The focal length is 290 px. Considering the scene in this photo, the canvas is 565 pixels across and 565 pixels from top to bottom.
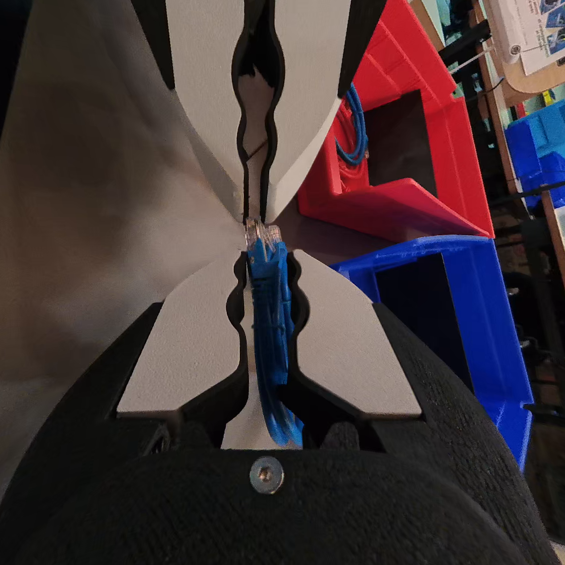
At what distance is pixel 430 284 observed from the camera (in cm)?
31.1

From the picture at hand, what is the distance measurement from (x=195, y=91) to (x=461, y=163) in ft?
1.445

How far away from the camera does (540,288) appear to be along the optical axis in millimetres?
1443

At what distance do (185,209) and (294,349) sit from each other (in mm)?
144

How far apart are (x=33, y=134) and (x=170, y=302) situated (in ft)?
0.400

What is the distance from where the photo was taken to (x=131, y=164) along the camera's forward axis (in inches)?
6.55

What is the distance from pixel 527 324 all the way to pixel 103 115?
6.103ft

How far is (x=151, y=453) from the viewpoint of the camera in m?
0.057

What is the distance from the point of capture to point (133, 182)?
0.545 feet

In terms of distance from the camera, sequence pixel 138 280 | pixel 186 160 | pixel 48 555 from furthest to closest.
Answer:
pixel 186 160, pixel 138 280, pixel 48 555

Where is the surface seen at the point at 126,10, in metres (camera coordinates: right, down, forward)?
(-0.101, -0.176, 0.177)

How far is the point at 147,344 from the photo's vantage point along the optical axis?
79 millimetres

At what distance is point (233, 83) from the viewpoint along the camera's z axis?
103 mm

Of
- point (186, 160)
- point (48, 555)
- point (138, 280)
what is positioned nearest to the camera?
point (48, 555)

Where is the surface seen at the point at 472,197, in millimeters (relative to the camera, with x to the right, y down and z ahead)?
(260, -118, 411)

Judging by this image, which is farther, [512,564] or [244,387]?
[244,387]

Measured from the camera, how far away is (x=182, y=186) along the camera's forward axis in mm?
189

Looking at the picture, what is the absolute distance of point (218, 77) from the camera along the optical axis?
99 millimetres

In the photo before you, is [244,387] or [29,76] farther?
[29,76]

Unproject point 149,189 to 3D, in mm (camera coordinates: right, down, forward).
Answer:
(-81, -57, 172)

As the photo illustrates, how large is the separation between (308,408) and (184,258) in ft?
0.448

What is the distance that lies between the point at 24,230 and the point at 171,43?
0.103 m
